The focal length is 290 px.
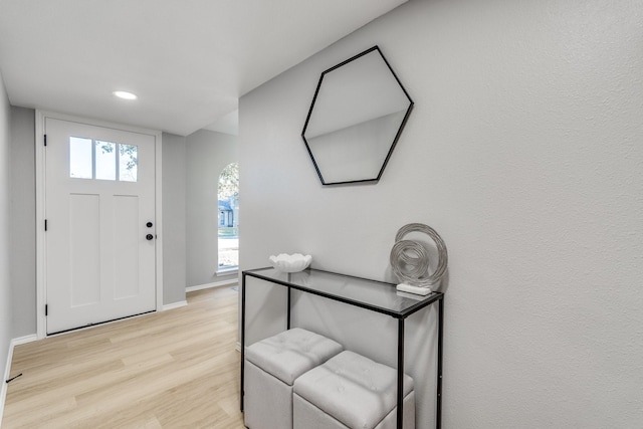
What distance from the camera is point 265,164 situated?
2215mm

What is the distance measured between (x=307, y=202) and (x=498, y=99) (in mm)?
1161

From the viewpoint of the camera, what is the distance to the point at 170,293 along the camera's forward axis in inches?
139

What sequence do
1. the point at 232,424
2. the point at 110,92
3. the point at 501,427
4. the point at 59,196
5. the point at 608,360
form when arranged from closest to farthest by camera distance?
the point at 608,360
the point at 501,427
the point at 232,424
the point at 110,92
the point at 59,196

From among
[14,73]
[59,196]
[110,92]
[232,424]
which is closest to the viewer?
[232,424]

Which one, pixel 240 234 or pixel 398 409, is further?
pixel 240 234

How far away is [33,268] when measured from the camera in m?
2.70

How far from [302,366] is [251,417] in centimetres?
49

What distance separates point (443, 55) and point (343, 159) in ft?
2.26

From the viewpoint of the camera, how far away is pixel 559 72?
99cm

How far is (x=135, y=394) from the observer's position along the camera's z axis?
73.9 inches

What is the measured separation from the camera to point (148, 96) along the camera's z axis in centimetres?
240

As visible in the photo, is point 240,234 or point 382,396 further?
point 240,234

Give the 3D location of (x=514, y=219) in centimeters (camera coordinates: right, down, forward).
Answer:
(72, 2, 107)

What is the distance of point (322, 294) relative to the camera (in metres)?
1.32

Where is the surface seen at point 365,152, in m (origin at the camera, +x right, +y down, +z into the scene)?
(0.24, -0.34, 1.54)

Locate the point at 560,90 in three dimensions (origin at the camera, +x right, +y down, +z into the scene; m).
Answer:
(0.82, -0.42, 0.98)

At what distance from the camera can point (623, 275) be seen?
88cm

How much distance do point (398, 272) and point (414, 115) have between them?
75cm

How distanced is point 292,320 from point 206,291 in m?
2.71

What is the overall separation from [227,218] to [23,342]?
268cm

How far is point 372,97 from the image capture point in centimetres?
150

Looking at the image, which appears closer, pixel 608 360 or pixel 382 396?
pixel 608 360
